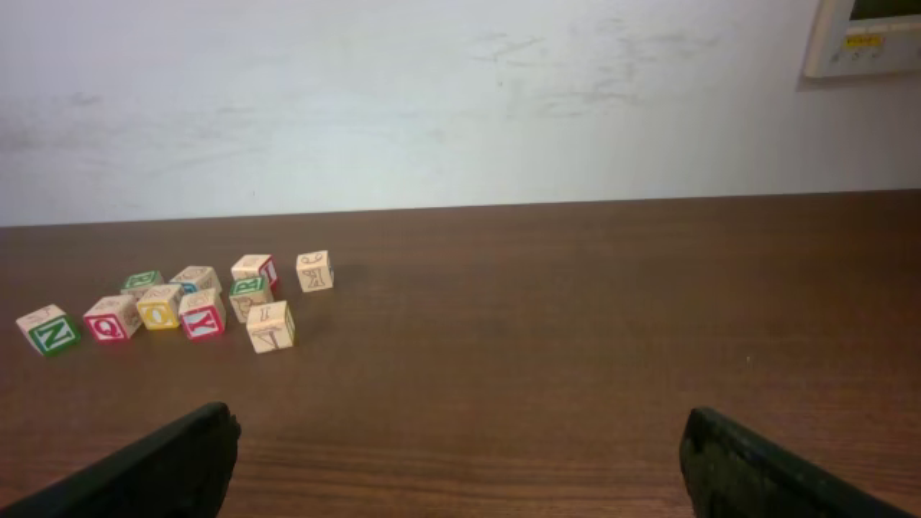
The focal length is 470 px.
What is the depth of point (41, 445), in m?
0.322
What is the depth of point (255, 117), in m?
0.596
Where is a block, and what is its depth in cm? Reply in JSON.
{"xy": [49, 330], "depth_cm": 41.0}
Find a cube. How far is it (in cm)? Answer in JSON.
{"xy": [112, 317], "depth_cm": 41.2}
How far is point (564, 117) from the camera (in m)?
0.565
